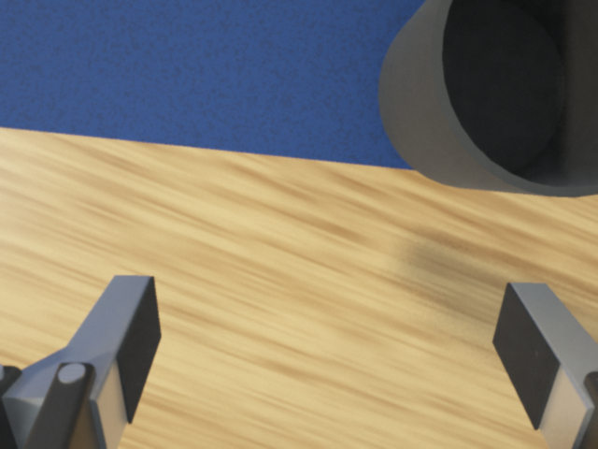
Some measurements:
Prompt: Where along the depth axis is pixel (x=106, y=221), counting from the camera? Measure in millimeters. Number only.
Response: 232

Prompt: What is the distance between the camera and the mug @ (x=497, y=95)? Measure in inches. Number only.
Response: 9.0

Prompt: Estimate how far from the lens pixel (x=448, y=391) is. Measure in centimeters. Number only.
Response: 24.6

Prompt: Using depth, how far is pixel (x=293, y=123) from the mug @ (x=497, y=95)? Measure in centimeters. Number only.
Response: 8.9

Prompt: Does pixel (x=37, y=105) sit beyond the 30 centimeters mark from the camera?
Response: No

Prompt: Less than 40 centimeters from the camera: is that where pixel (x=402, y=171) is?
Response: Yes

